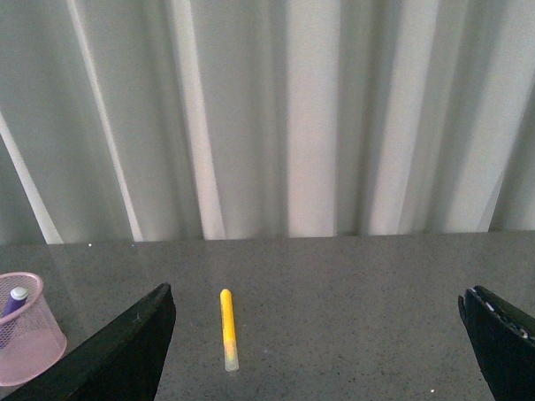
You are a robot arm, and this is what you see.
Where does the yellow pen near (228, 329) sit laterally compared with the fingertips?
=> 8.0 cm left.
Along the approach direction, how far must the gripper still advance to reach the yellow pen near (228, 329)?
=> About 24.6 cm.
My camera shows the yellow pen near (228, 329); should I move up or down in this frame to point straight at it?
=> Down.
